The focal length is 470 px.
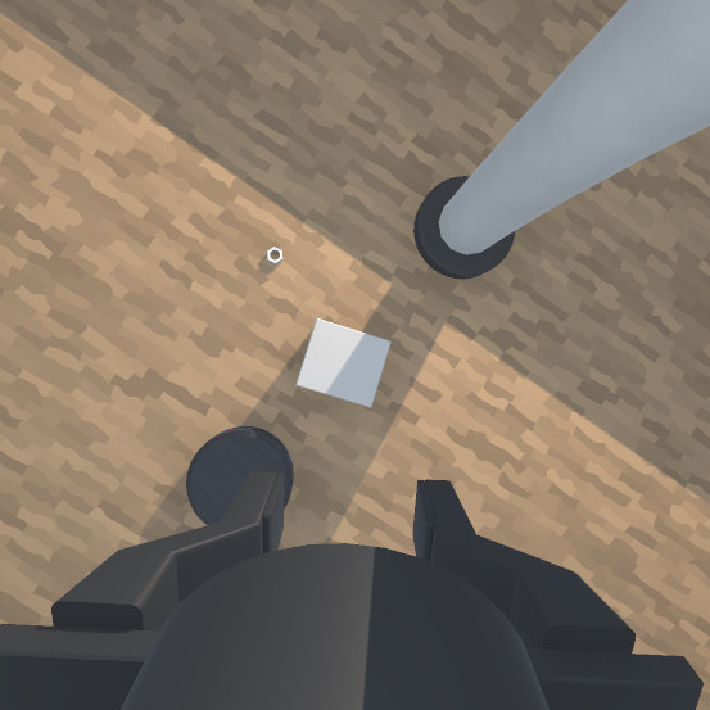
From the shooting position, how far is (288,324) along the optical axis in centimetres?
42.4

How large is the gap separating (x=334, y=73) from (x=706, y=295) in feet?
1.364

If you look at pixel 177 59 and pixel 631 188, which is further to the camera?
pixel 631 188

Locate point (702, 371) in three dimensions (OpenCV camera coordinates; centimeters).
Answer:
(33.9, 1.6, 46.1)

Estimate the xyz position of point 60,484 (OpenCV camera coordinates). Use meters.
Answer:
(-0.249, 0.110, 0.402)

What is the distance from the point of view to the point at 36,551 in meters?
0.399

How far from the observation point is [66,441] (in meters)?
0.403

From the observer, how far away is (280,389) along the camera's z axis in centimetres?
42.2

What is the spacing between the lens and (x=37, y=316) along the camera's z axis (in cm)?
40.4

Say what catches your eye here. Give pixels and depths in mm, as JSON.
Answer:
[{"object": "nut", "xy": [272, 251], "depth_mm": 419}, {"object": "can", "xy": [231, 467], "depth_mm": 382}, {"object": "box", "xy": [343, 362], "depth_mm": 367}]

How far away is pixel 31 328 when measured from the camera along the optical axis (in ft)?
1.322

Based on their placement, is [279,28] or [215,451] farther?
[279,28]

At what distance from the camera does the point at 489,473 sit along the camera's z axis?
43.8 cm

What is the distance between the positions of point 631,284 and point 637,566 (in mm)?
269

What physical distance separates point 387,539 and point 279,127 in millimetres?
384

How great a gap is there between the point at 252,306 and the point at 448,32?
12.46 inches

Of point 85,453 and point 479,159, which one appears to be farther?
point 479,159

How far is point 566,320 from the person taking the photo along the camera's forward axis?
0.449 m
